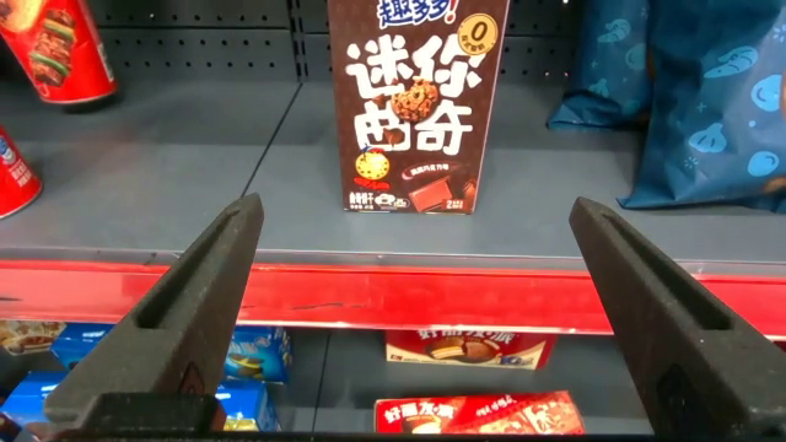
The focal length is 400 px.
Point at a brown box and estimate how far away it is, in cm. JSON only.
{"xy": [412, 111], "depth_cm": 24.8}
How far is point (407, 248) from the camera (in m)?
0.26
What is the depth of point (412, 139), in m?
0.26
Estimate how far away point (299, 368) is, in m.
0.63
